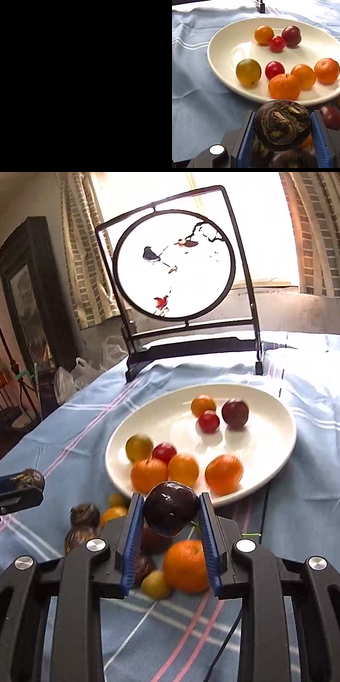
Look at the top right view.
> How wide is the dark plum at 291,35 from the gripper's point of view (m)?
0.036
> Depth estimate for the dark plum at 291,35, please. Measure in m.
0.354
> Where along the depth axis is the white plate at 225,42, counting from the camera (m)?
0.331
